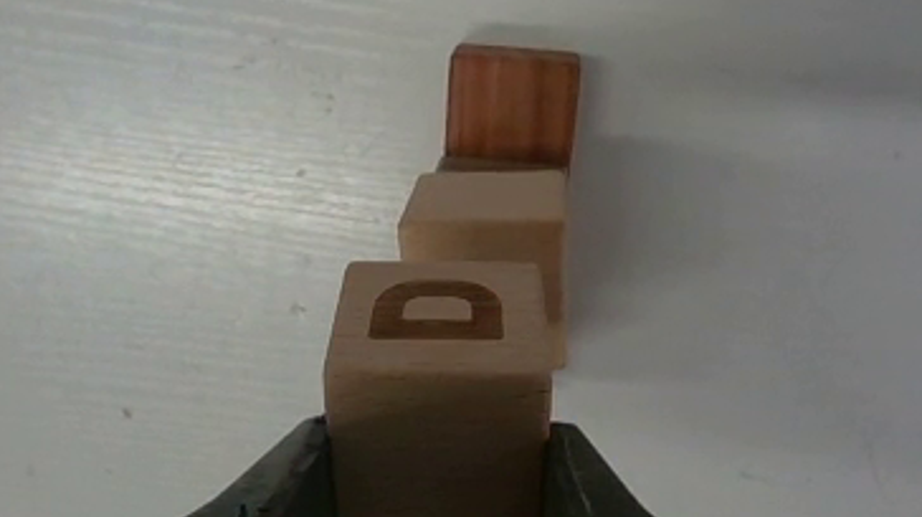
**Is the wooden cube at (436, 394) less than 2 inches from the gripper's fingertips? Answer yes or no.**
Yes.

